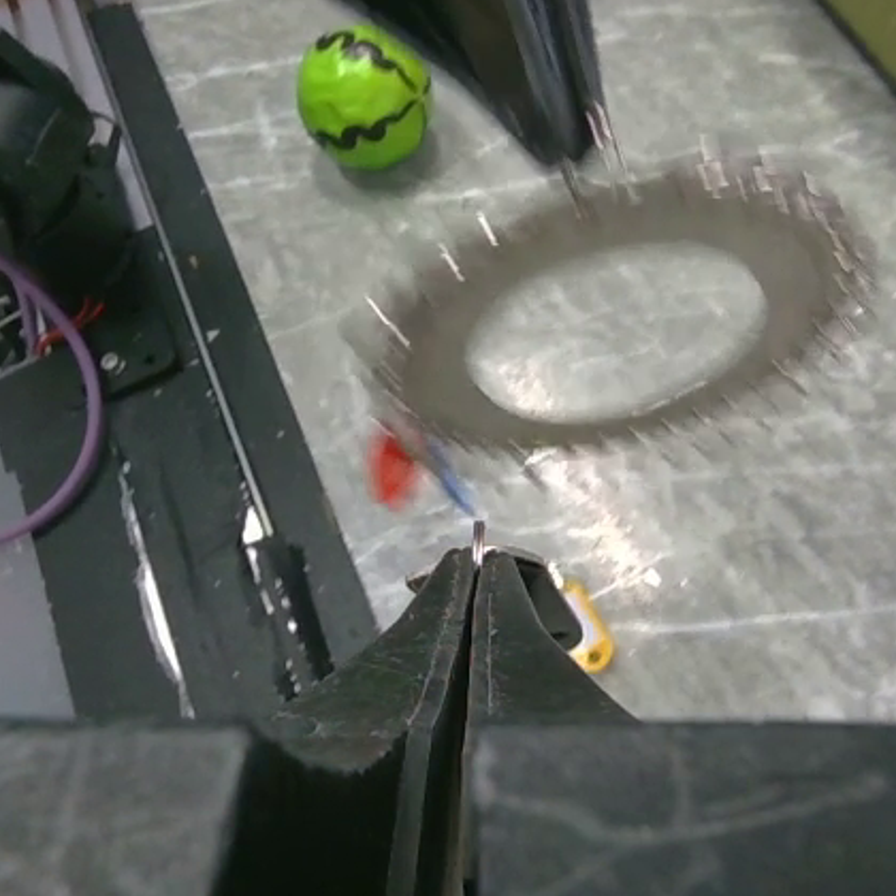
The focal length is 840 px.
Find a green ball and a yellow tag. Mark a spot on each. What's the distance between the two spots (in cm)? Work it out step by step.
Green ball: pixel (359, 84), depth ~ 47.5 cm
Yellow tag: pixel (602, 649), depth ~ 39.7 cm
Gap across the image ~ 33.1 cm
Depth gap = 47.5 - 39.7 = 7.8 cm
Straight-line distance = sqrt(gap across the image**2 + depth gap**2) = sqrt(33.1**2 + 7.8**2) = 34.0 cm
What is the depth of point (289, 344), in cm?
49.6
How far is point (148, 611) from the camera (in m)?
0.435
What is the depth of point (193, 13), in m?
0.626
